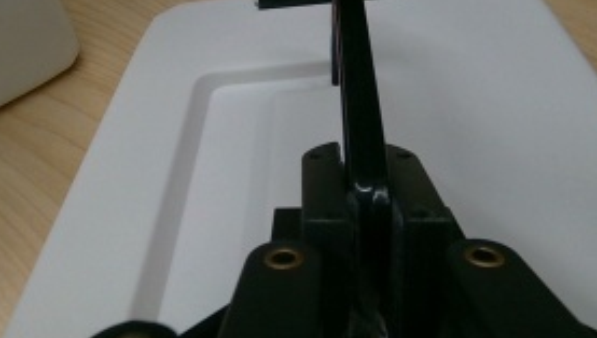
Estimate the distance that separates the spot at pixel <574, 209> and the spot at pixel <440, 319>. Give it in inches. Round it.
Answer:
Around 4 inches.
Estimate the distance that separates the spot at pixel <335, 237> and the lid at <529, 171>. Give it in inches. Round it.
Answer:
Around 4 inches.
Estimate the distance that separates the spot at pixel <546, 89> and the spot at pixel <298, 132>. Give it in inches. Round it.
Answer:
Around 4 inches.
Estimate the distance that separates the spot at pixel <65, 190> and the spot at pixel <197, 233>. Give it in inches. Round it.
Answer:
Around 3 inches.
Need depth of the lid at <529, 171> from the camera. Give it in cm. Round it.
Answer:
Around 16 centimeters.
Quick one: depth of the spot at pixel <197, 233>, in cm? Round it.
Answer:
Around 17 centimeters.
